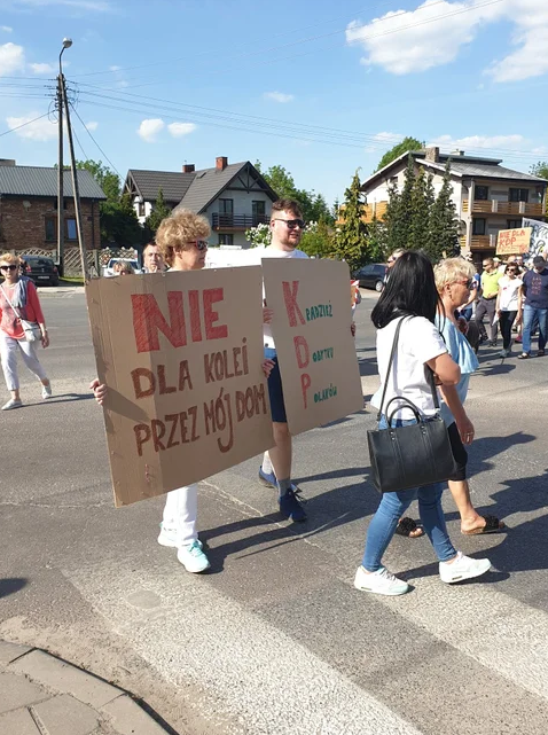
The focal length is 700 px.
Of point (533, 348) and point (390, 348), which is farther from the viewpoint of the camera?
point (533, 348)

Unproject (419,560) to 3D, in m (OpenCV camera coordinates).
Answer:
(0.85, 1.12, 4.08)

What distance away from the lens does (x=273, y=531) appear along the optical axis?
4.45 metres

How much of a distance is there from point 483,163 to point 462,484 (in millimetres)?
64987

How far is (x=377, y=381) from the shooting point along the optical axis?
9841 millimetres

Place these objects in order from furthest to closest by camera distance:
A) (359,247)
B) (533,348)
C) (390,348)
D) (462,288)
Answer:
(359,247) > (533,348) > (462,288) > (390,348)

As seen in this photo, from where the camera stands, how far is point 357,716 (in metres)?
2.66

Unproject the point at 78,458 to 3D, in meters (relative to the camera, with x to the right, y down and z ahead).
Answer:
(-1.69, 0.78, 6.09)

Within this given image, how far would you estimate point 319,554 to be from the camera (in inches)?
163

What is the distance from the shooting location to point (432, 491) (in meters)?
3.60

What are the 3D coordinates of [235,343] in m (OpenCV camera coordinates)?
(-0.22, -0.14, 4.02)

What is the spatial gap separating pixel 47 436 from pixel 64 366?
4.36m

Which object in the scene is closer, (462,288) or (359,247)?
(462,288)

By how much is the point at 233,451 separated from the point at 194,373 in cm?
58

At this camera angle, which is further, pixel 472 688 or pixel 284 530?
pixel 284 530

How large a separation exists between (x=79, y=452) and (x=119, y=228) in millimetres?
52262

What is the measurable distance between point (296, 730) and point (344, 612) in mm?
913

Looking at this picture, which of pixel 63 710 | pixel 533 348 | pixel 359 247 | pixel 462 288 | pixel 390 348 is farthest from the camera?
pixel 359 247

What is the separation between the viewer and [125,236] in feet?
186

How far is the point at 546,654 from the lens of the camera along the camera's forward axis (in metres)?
3.09

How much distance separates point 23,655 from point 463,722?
1.84 meters

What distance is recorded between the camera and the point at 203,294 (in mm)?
3752

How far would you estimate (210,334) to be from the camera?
383 centimetres
